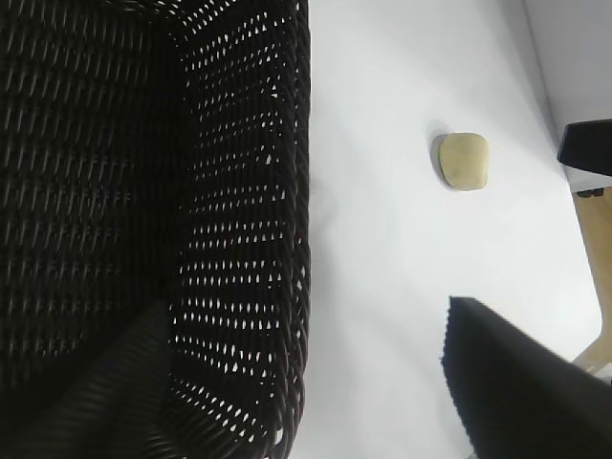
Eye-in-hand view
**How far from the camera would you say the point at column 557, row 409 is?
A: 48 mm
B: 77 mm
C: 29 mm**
B

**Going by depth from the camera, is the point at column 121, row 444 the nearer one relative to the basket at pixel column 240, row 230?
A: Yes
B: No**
A

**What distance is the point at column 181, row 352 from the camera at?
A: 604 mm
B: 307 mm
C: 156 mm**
B

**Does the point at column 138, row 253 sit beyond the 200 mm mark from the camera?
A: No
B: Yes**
B

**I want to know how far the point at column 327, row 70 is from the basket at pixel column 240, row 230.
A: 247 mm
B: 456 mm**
A

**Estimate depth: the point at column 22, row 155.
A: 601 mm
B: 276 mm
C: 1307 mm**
B

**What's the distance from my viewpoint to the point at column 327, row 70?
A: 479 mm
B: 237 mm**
A

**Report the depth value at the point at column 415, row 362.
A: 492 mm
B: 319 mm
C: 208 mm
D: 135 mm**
A

